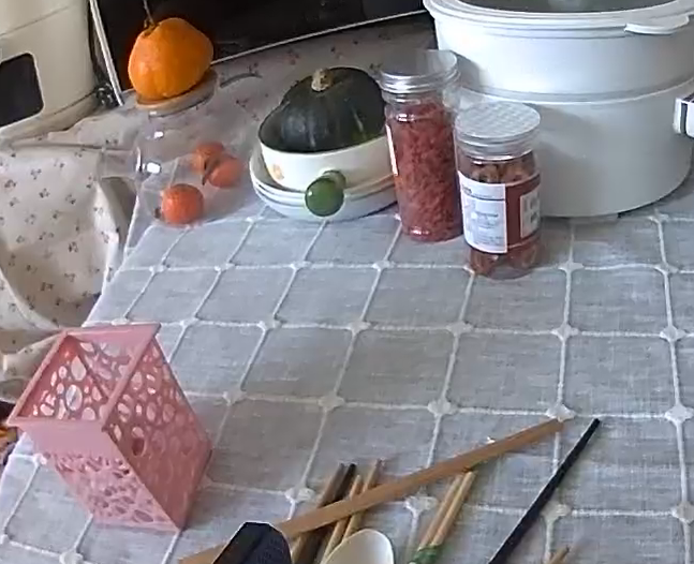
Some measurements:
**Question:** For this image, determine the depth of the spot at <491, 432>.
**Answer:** Around 37.5 centimetres

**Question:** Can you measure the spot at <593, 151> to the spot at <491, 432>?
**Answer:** Around 22.8 centimetres

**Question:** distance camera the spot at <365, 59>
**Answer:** Around 72.5 centimetres

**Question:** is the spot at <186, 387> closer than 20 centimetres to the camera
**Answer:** No

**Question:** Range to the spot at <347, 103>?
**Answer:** Around 56.3 centimetres

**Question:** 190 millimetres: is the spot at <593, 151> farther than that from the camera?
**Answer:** Yes

